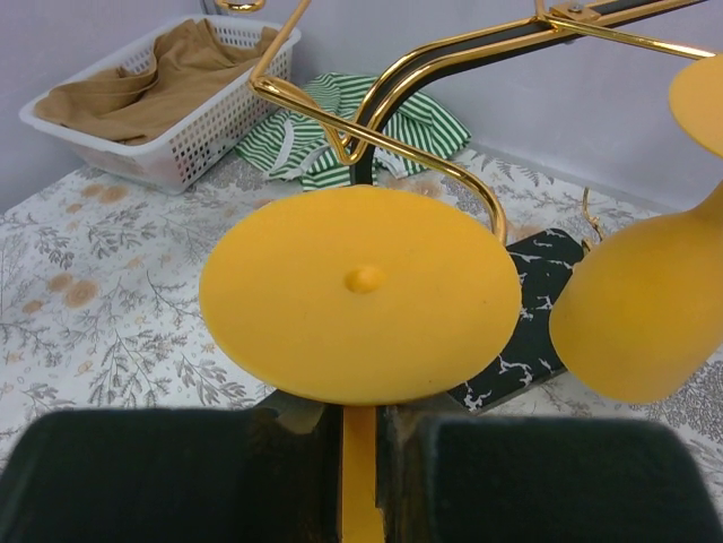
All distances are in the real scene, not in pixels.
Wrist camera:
Q1. Please estimate how far the spot at [628, 101] lies from the spot at [590, 345].
A1. Approximately 36.6cm.

Q2. Guess how far the spot at [590, 345] is from the lens.
A2. Approximately 25.0cm.

Q3. Which sits closer to the camera, the spot at [115, 274] or the spot at [461, 369], in this frame?
A3. The spot at [461, 369], by the look of it.

Q4. Estimate the camera's range to the spot at [301, 98].
A4. Approximately 18.3cm.

